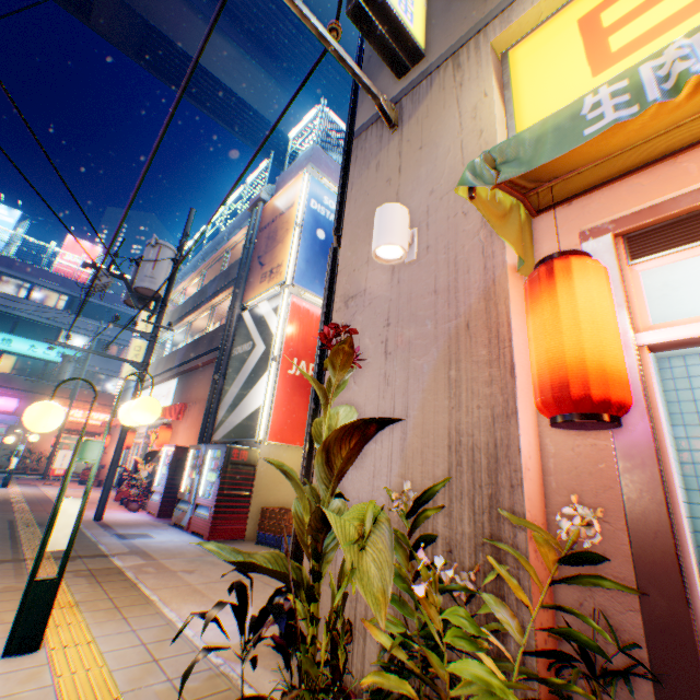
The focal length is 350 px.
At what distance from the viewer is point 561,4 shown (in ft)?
9.55

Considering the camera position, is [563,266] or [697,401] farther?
[697,401]

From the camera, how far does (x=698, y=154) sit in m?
2.01

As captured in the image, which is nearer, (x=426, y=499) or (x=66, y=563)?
(x=426, y=499)

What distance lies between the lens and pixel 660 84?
51.7 inches

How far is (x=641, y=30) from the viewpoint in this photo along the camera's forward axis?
7.62 feet

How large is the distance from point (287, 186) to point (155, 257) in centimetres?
524

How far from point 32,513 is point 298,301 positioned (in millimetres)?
8764

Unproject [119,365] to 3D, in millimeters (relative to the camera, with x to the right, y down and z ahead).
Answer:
(-20896, 1439, 31766)

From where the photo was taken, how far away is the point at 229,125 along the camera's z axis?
87.8 feet

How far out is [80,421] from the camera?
95.6 ft

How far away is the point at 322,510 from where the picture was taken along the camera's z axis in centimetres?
198

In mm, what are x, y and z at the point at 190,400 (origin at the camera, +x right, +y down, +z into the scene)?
(-6561, 2097, 14430)

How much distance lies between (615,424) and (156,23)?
92.9 feet

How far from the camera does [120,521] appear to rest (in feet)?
29.9

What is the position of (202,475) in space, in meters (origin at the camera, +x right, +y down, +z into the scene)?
(-3.70, 3.15, 8.81)

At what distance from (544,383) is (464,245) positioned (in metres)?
1.28

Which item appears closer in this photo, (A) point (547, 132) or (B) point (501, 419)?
(A) point (547, 132)

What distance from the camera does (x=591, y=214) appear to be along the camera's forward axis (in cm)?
235

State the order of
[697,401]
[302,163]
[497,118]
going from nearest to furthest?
[497,118], [697,401], [302,163]

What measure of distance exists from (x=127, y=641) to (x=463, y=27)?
22.0 feet

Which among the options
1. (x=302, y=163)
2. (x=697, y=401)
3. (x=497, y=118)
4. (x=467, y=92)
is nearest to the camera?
(x=497, y=118)

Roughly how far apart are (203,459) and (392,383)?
7.97 meters
